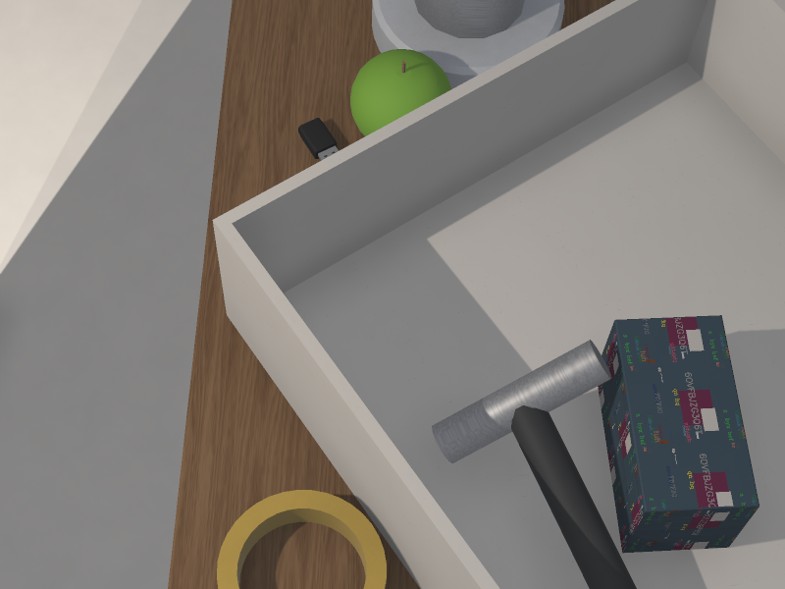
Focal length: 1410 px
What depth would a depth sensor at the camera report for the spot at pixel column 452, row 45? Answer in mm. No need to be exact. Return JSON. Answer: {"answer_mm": 1006}
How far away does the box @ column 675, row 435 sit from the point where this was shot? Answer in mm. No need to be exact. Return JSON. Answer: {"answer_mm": 822}
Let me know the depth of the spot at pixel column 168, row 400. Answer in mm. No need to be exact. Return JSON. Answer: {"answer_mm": 1688}
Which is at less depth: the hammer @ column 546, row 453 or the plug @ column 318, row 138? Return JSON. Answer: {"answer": "hammer"}
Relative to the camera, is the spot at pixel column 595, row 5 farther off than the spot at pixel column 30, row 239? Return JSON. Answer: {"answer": false}
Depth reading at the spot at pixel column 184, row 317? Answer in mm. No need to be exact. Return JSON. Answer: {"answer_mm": 1741}
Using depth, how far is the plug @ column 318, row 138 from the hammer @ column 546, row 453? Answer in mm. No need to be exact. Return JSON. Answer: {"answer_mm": 295}
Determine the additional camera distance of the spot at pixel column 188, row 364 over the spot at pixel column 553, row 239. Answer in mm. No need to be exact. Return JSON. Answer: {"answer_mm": 741}
